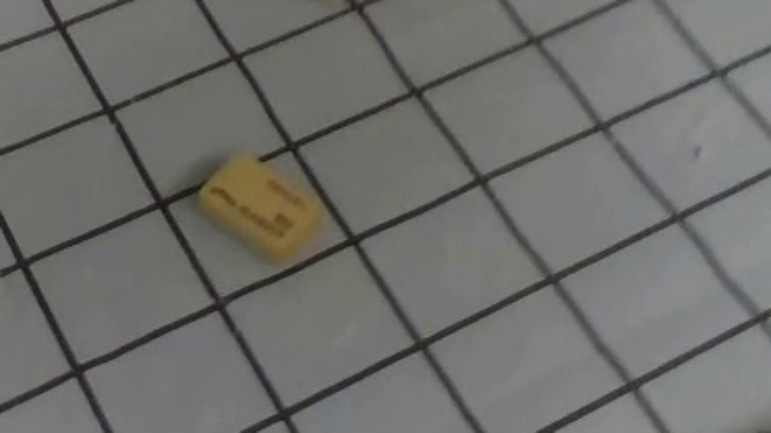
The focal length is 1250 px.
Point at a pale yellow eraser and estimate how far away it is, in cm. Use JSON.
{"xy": [249, 199], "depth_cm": 41.8}
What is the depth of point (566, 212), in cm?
43.7
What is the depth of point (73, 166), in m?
0.43
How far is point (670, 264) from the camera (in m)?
0.43
